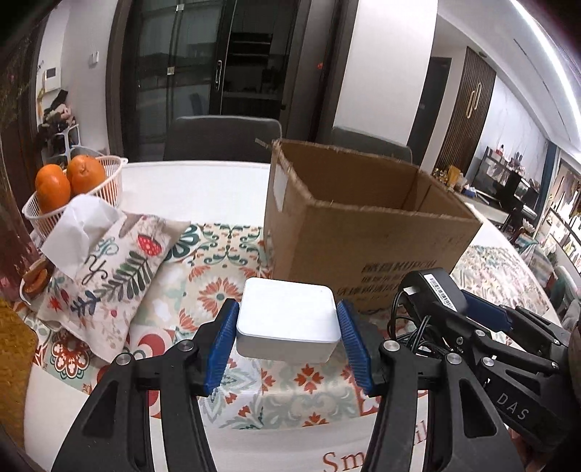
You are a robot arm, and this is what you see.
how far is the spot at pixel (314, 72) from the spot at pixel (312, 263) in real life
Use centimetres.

Approximately 156.3 centimetres.

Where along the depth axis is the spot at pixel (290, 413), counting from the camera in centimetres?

Approximately 16.2 centimetres.

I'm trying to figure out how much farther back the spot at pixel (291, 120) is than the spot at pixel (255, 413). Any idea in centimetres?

Approximately 126.4 centimetres.

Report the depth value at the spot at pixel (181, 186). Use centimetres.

Approximately 43.5 centimetres.

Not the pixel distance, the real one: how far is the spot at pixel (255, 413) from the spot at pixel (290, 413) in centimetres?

Approximately 3.2 centimetres.

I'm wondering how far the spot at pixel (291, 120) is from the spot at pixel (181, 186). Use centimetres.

Approximately 128.0 centimetres.

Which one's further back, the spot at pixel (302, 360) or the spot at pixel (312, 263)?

The spot at pixel (312, 263).

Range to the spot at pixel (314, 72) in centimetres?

Approximately 116.6 centimetres.

